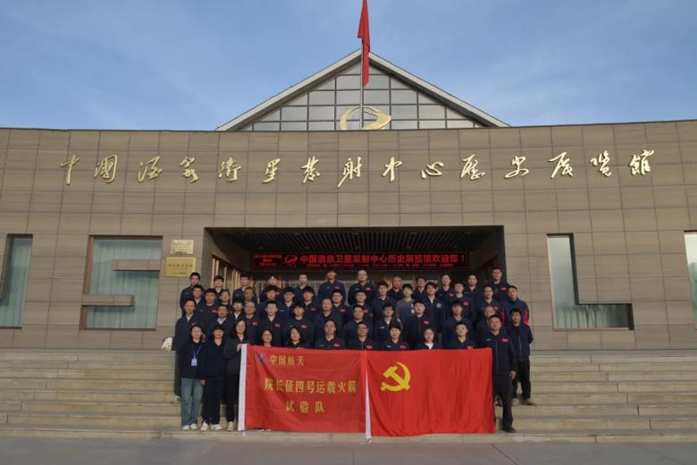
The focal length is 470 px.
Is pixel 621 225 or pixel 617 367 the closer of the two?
pixel 617 367

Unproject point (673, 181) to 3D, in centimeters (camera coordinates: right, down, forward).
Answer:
(826, -131, 1205)

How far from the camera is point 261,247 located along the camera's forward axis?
16.1 metres

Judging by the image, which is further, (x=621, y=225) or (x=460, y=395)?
(x=621, y=225)

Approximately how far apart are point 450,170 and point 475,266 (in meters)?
4.79

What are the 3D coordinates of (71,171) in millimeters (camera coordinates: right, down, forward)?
(-7364, -1630, 12617)

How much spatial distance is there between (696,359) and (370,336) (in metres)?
6.00

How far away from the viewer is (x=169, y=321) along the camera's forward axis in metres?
11.9

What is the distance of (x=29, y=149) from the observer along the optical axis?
1271cm

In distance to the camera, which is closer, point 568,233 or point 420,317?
point 420,317

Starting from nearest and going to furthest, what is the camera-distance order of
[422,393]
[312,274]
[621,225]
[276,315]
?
[422,393] → [276,315] → [621,225] → [312,274]

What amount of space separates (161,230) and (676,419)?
1143 centimetres

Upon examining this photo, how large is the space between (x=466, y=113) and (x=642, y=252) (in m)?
9.95

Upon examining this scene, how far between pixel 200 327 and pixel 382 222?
6.61 meters

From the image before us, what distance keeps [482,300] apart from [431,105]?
1343 centimetres

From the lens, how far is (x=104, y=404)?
7.10 meters

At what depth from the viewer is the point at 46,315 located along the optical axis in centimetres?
1192

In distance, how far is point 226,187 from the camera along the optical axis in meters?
12.7

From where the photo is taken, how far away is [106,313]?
12.3 m

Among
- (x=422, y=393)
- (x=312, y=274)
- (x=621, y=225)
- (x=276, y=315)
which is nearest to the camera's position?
(x=422, y=393)

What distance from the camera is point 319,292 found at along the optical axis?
30.1 ft

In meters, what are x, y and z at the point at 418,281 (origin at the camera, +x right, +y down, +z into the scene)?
(1.29, 0.90, 8.73)

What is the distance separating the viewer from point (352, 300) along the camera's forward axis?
8.48 m
